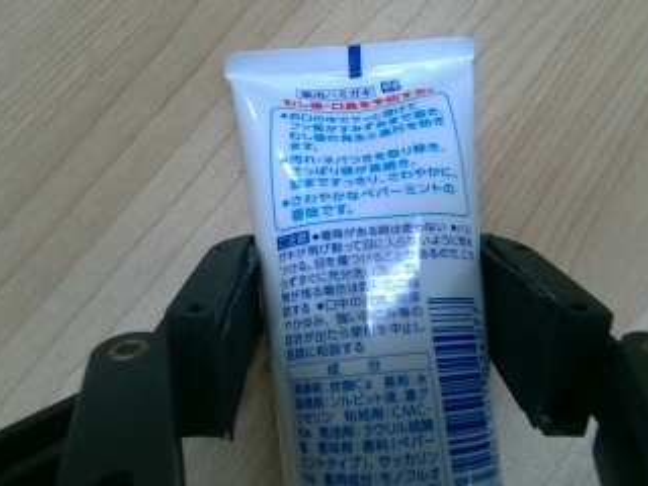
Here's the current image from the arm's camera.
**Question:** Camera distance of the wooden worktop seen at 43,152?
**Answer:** Roughly 114 mm.

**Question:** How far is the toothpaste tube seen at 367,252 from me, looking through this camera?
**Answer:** 85 mm.

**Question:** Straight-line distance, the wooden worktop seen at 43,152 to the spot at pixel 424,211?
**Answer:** About 99 mm.

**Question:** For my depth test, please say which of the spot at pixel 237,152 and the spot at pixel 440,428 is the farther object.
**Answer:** the spot at pixel 237,152

